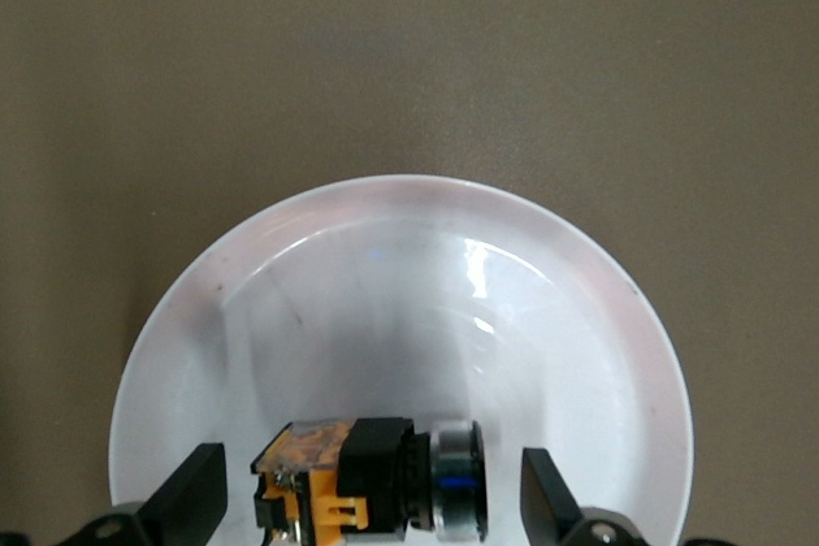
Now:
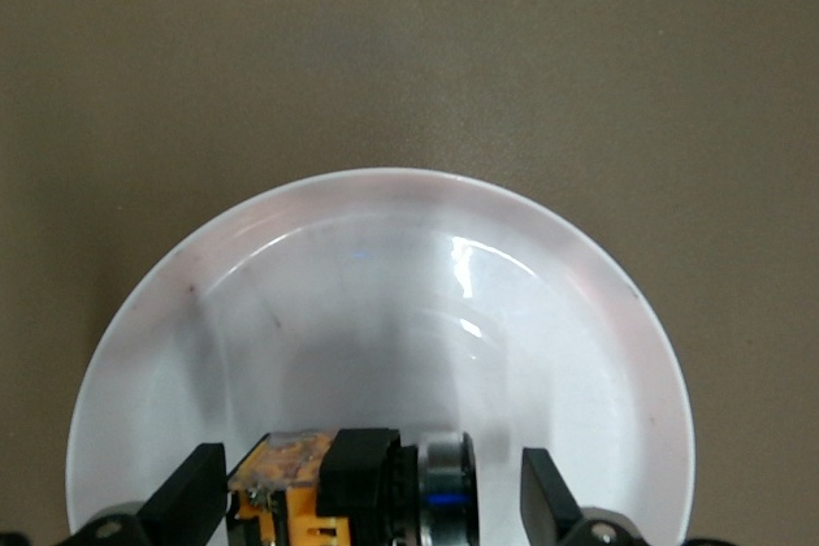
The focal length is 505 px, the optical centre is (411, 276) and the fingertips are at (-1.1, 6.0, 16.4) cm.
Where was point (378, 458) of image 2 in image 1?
[393, 445]
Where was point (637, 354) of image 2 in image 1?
[638, 348]
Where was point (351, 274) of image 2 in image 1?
[367, 274]
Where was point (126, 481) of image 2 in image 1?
[162, 466]
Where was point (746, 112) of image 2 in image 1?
[743, 116]
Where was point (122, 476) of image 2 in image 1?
[158, 462]
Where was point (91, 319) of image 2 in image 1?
[129, 316]
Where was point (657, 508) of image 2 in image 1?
[657, 496]
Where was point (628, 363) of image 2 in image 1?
[629, 357]
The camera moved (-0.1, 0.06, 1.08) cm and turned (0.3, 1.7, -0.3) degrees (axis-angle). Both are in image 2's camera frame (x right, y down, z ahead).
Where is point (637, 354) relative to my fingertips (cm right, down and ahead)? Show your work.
In image 1: (638, 348)
Lens distortion: small
With the camera's turn undone = (638, 348) rotated by (-0.3, -1.7, 0.3) degrees = (620, 351)
Parallax in x = 620 - 637 = -17 px
Pixels from centre = 620 - 411 = 209 px
Depth = (focal length * move right - pixels from centre * move ahead) / parallax = (505 * (-0.1) - 209 * 1.08) / (-17) = (-50.5 - 225.72) / (-17) = -276.22 / (-17) = 16.2 cm
Right of the camera = (x - centre x) * depth / focal length = (637 - 411) * 16.2 / 505 = 7.2 cm
Down from the camera = (y - centre y) * depth / focal length = (354 - 276) * 16.2 / 505 = 2.5 cm
From the fingertips = (right, down, depth) - fingertips = (7.2, 2.5, 16.2) - (-1.1, 6.0, 16.4) = (8.3, -3.5, -0.2) cm
Is that point where the fingertips would close? no
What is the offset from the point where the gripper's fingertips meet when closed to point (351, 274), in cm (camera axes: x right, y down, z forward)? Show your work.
In image 1: (367, 274)
Lens distortion: small
With the camera's turn undone = (367, 274) rotated by (-0.3, -1.7, 0.3) degrees = (352, 276)
Parallax in y = 276 - 274 = 2 px, too small to triangulate
Depth by eye: about 15.8 cm
Right of the camera = (x - centre x) * depth / focal length = (351 - 411) * 15.8 / 505 = -1.9 cm
Down from the camera = (y - centre y) * depth / focal length = (274 - 276) * 15.8 / 505 = -0.1 cm
From the fingertips = (right, down, depth) - fingertips = (-1.9, -0.1, 15.8) - (-1.1, 6.0, 16.4) = (-0.8, -6.1, -0.6) cm
Is that point where the fingertips would close? no
